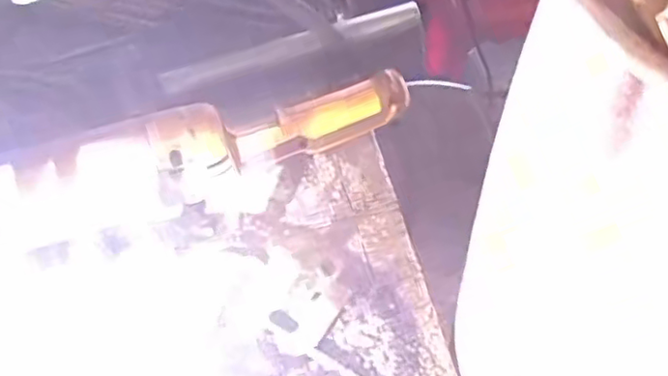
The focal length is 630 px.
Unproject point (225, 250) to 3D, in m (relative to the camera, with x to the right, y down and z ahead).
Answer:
(-0.074, 0.043, 0.426)

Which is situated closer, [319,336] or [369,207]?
[319,336]

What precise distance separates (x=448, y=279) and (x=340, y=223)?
97.8 centimetres

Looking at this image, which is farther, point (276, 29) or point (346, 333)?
point (276, 29)

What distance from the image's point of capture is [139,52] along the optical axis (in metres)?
0.521

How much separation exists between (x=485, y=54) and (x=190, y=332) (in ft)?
4.396

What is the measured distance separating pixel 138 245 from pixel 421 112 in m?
1.232

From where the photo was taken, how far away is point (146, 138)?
0.393 m

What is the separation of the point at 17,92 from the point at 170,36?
12.9 cm

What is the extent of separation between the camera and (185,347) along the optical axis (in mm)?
397

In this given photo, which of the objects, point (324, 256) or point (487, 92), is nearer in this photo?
point (324, 256)

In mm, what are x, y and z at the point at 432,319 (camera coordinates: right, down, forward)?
(62, 82, 392)

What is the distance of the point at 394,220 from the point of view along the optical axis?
1.418 ft

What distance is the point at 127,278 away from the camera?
415 millimetres

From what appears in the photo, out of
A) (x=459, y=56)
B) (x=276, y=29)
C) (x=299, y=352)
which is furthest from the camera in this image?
(x=459, y=56)

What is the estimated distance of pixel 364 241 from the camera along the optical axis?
1.397 feet

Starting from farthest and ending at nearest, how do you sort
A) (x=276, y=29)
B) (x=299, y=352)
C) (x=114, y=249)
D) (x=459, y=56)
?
(x=459, y=56)
(x=276, y=29)
(x=114, y=249)
(x=299, y=352)

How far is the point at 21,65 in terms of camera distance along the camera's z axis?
0.509m

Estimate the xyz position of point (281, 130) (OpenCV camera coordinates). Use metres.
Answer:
(-0.035, -0.039, 0.428)

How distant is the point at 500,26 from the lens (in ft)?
5.088

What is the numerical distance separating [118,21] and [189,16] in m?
0.059

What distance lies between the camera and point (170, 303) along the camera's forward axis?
1.346ft

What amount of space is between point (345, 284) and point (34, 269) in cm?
20.0
